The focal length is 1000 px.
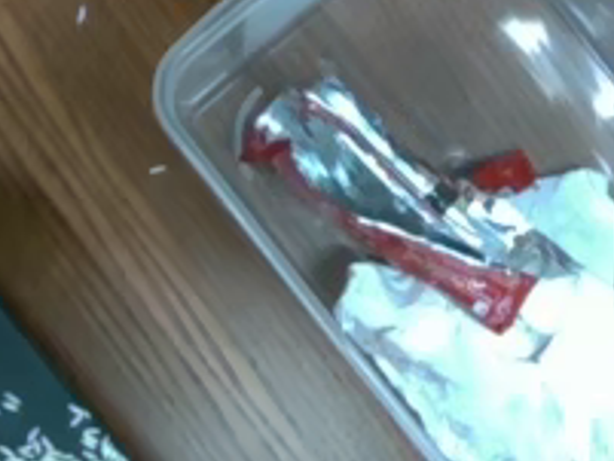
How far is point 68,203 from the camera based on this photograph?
403mm

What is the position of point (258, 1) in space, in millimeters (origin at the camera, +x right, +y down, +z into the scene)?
(-16, -74, 317)

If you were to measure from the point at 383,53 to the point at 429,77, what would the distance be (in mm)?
22

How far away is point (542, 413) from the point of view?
1.339 ft

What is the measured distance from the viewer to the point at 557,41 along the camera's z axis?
428 millimetres

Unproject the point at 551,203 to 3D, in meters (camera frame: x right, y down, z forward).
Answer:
(0.103, -0.012, 0.415)

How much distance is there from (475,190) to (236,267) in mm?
105

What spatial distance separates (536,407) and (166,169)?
179mm

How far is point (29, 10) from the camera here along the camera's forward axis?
0.402 meters

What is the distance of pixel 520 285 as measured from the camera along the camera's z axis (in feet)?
1.266

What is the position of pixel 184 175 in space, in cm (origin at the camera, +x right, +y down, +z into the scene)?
(-5.0, -2.3, 40.9)

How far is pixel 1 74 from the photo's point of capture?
0.401m

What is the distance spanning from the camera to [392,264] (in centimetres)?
38.6

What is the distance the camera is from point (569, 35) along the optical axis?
42.9 centimetres

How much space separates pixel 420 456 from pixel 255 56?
0.180 m

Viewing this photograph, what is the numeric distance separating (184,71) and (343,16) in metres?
0.122

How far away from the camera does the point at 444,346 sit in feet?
1.304
